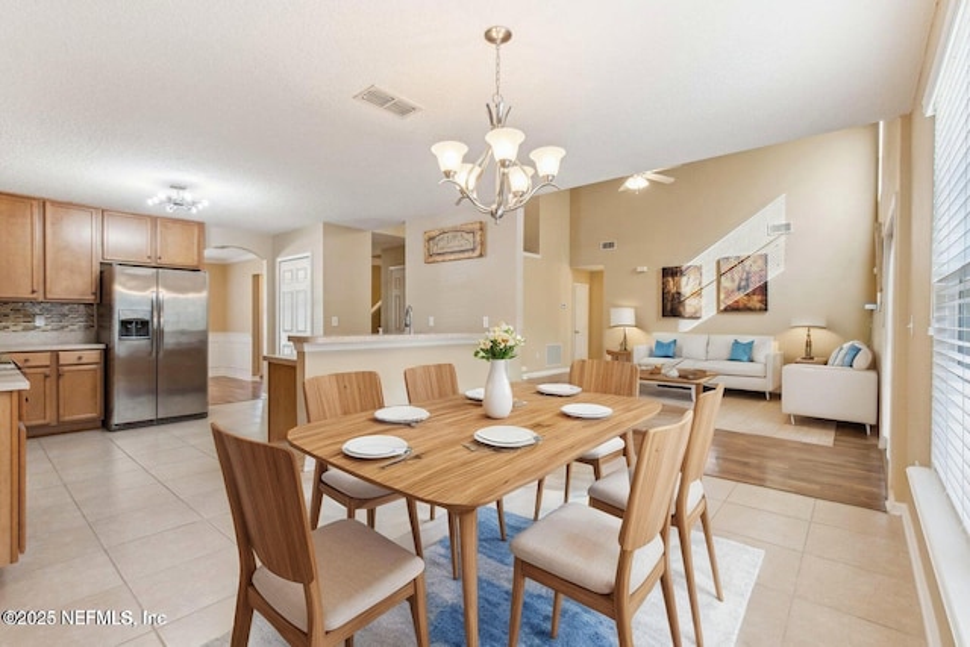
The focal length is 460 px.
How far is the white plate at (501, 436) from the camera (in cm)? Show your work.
Edge pixels: (473, 436), (538, 436)
Physical span ≈ 22.8 cm
Span in pixels = 538 - 473 = 65 px
Distance = focal length * physical span / span in pixels = 460 * 22.8 / 65 = 161.4 cm
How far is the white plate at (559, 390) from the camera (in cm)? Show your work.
Edge pixels: (536, 389), (581, 389)
Physical span ≈ 25.2 cm
Span in pixels = 581 - 536 = 45 px
Distance = focal length * physical span / span in pixels = 460 * 25.2 / 45 = 257.6 cm
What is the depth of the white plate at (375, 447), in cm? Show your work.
Edge pixels: (341, 447), (409, 447)
Physical span ≈ 22.1 cm
Span in pixels = 409 - 341 = 68 px
Distance = focal length * physical span / span in pixels = 460 * 22.1 / 68 = 149.5 cm
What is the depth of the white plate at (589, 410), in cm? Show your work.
Edge pixels: (560, 410), (612, 412)
Physical span ≈ 22.8 cm
Span in pixels = sqrt((612 - 560)^2 + (412 - 410)^2) = 52 px
Distance = focal length * physical span / span in pixels = 460 * 22.8 / 52 = 201.7 cm
